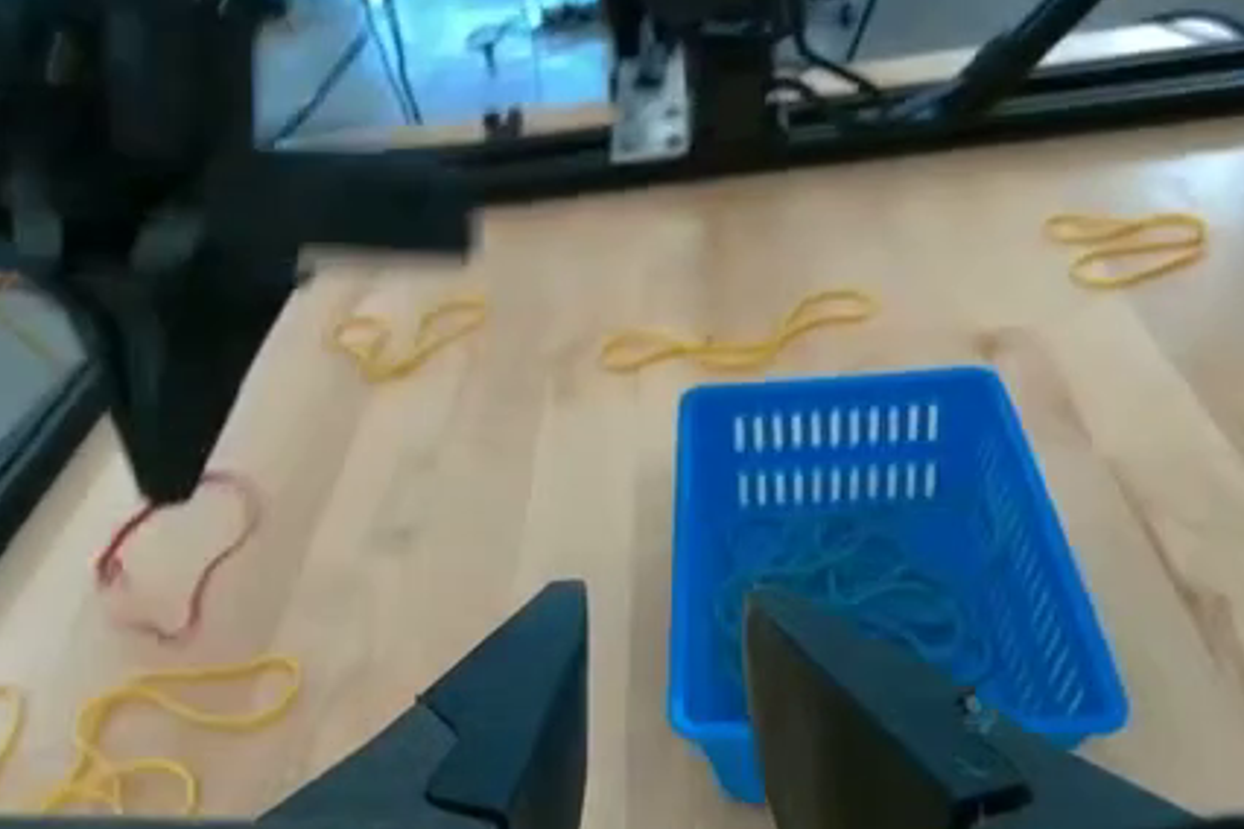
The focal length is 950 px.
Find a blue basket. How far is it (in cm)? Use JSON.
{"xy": [859, 488], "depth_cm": 36.1}
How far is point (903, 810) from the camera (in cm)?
6.9
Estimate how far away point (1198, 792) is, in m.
0.266
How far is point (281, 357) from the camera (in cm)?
53.7
